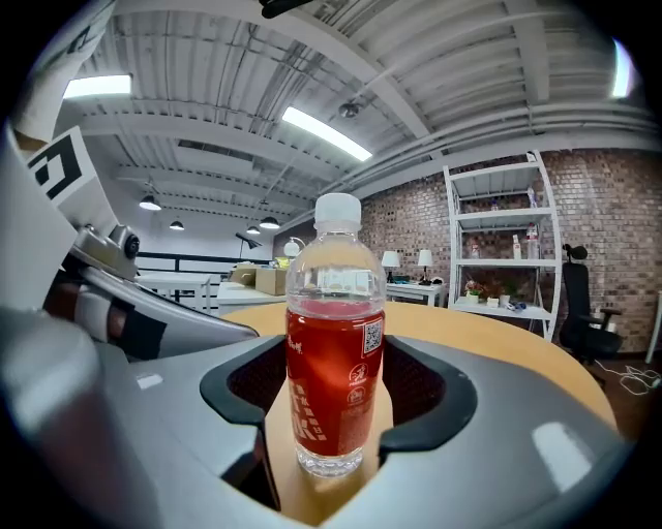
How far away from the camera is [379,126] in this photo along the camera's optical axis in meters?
1.825

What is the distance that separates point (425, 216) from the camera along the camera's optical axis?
2035 mm

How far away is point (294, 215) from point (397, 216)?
4118 mm

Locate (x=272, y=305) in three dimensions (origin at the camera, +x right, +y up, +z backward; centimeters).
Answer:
(-27.1, -20.4, -65.6)

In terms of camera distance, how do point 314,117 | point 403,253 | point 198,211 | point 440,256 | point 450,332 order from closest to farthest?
point 450,332 → point 314,117 → point 440,256 → point 403,253 → point 198,211

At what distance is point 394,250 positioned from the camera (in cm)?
242.2

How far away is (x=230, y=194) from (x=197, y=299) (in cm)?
437.8

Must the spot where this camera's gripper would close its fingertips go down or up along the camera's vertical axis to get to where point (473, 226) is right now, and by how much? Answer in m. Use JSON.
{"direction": "up", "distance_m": 0.441}

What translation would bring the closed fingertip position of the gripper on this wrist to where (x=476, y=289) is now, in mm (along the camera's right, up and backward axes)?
(1390, -237, -1064)

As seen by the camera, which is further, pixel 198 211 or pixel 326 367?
pixel 198 211

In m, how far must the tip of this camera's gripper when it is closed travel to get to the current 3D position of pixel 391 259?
1.666

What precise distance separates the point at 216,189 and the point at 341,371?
4433mm

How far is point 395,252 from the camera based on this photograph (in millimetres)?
1644

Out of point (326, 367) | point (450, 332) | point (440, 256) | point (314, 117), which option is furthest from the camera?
point (440, 256)

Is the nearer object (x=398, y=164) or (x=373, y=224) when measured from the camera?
(x=398, y=164)

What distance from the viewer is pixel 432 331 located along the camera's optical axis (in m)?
0.408

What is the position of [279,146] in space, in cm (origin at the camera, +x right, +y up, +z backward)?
(-90.0, 192.7, -220.6)

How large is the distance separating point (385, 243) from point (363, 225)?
2.102 feet

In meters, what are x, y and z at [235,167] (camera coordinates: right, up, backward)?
(-1.708, 1.612, -2.218)

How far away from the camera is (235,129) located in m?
1.717

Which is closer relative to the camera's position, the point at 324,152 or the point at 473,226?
the point at 473,226

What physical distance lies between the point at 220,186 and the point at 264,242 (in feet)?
9.172

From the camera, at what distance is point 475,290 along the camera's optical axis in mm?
1173

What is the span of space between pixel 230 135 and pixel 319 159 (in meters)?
1.633

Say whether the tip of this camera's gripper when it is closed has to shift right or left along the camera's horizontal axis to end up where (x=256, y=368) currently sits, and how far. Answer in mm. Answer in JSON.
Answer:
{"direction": "left", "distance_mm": 33}

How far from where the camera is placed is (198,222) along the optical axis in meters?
4.153

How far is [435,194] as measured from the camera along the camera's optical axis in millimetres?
1906
